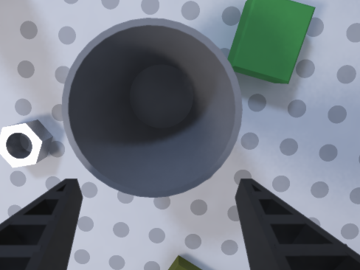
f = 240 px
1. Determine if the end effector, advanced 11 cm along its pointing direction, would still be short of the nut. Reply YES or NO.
NO
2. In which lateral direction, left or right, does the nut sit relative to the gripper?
Left
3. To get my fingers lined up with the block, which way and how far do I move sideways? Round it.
Right: 7 cm
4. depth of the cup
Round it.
19 cm
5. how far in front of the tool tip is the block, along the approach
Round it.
9 cm
